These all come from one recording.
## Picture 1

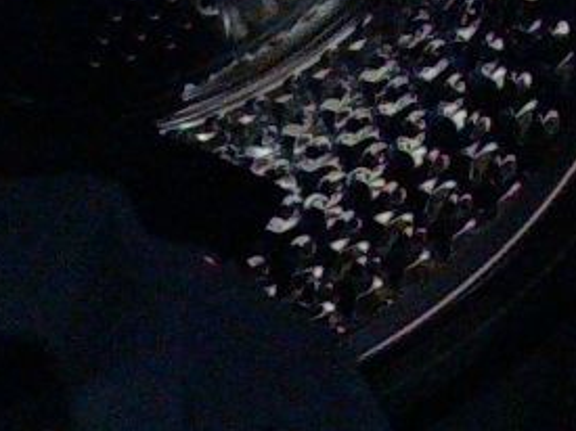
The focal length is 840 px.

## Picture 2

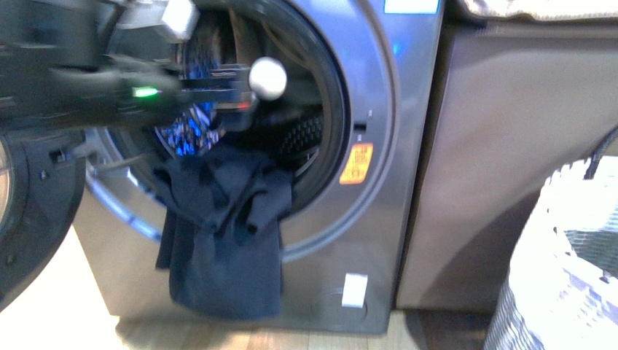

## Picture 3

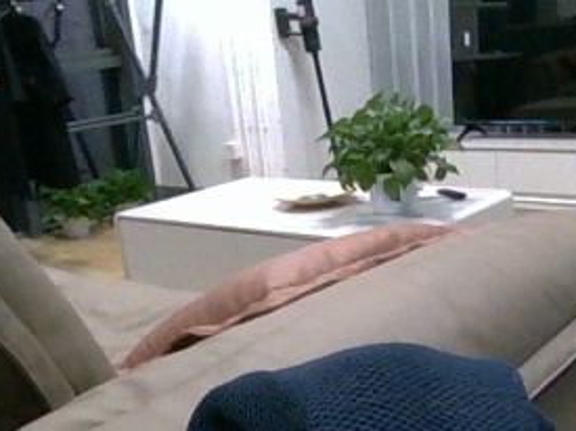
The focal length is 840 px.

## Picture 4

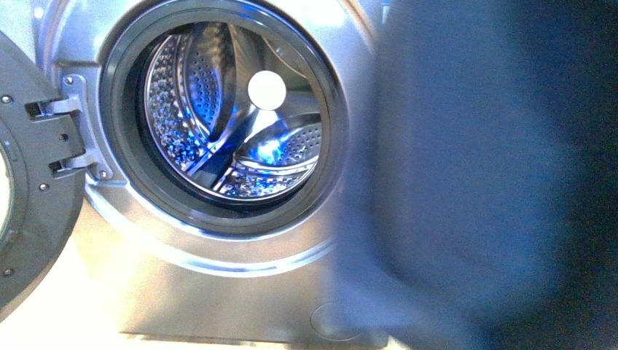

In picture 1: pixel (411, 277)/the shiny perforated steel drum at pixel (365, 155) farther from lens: the shiny perforated steel drum at pixel (365, 155)
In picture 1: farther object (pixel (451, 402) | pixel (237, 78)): pixel (237, 78)
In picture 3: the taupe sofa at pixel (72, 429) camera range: 59.0 cm
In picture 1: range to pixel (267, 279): 50.2 cm
